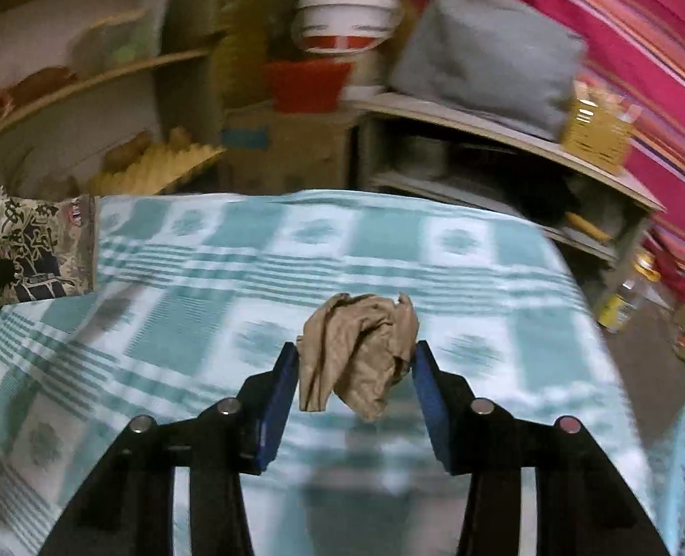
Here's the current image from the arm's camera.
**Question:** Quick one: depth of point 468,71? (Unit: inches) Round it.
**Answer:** About 22 in from the camera.

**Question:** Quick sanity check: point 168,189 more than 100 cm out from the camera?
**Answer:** No.

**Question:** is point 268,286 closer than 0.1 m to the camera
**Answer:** No.

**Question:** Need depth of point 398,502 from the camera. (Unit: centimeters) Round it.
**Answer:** Maybe 14 cm.

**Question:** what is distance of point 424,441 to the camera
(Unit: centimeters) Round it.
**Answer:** Roughly 17 cm.

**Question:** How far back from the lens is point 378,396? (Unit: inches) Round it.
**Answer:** 4 in or so.

